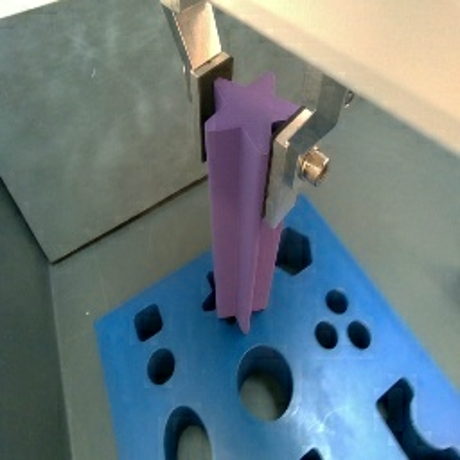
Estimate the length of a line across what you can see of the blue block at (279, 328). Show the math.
Actual size ≈ 26.3 cm
Endpoints: (96, 328), (406, 328)
Size in the image = 406 − 96 = 310 px
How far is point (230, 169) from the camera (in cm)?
13.6
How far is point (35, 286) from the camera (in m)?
0.304
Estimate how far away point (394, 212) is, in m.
0.351
